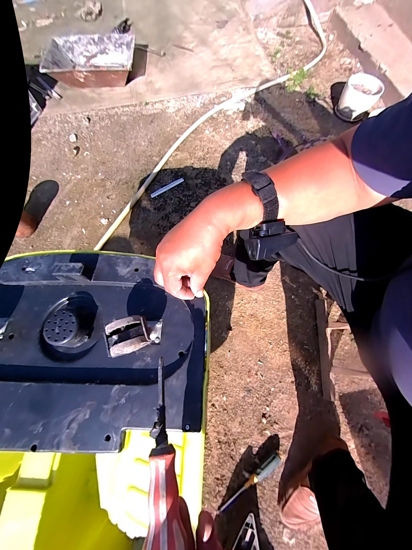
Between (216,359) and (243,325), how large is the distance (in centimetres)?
14.7

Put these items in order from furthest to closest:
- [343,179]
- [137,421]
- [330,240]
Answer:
[330,240] > [137,421] > [343,179]

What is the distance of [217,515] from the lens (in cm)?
56.3

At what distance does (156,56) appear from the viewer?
1.172 metres

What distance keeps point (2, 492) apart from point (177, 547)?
0.435 m

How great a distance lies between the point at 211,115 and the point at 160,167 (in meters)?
0.427

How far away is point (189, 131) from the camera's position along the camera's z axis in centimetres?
102.0

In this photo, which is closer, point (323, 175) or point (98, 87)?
point (323, 175)

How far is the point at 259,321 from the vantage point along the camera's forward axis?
28.66 inches

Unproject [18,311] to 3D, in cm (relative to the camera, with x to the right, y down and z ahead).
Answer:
(-31.2, 6.1, 34.3)

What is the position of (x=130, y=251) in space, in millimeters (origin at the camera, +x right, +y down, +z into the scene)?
(-306, -98, 823)

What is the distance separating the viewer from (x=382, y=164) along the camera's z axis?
0.655ft

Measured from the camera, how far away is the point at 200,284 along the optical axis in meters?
0.295

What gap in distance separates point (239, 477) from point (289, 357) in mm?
375

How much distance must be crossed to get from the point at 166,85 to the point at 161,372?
4.807 feet

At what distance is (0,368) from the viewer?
315 mm

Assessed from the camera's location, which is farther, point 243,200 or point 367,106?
point 367,106

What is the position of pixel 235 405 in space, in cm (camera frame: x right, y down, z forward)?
(9.7, 42.0, 65.1)

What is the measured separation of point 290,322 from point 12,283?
75.3 cm

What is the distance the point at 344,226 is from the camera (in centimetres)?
30.5

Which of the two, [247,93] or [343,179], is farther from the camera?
[247,93]

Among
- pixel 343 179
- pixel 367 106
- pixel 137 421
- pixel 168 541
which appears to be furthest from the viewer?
pixel 367 106

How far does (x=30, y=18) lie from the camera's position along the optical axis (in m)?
1.311
